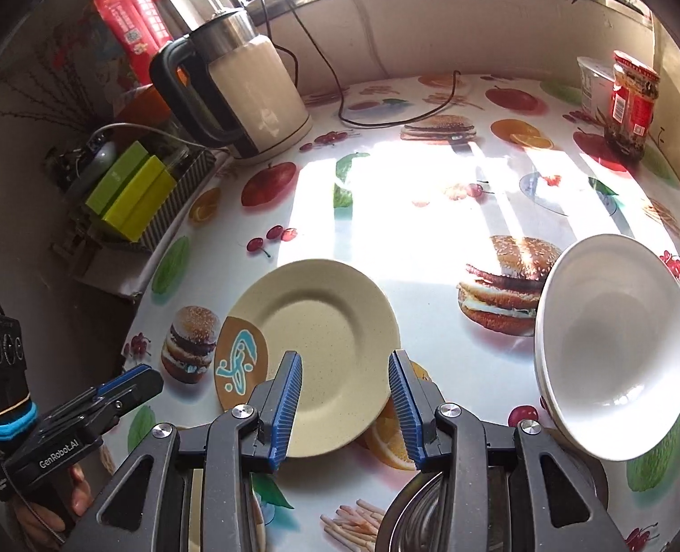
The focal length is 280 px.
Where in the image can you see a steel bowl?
(414, 520)

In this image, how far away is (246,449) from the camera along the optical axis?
6.0 centimetres

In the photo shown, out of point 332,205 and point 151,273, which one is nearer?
point 332,205

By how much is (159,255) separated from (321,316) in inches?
13.89

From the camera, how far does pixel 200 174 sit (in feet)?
1.478

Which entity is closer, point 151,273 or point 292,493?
point 292,493

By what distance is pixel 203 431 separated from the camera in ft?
0.219

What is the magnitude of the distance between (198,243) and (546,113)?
51.6 centimetres

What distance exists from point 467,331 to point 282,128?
35.8cm

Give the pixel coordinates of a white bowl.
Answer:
(611, 350)

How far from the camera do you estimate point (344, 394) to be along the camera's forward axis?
6.60 inches

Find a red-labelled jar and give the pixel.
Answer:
[630,103]

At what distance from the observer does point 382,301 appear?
181 millimetres

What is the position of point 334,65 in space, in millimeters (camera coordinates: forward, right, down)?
(427, -13, -417)

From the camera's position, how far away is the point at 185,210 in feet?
1.415

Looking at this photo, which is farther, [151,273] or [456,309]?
[151,273]

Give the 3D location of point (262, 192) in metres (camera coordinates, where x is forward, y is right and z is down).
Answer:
(0.335, -0.099, -0.108)

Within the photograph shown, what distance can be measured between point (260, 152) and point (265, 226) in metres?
0.153

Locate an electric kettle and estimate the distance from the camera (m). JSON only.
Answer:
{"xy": [248, 94], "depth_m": 0.300}

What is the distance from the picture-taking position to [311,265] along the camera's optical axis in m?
0.219

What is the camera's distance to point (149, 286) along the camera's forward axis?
0.341 metres
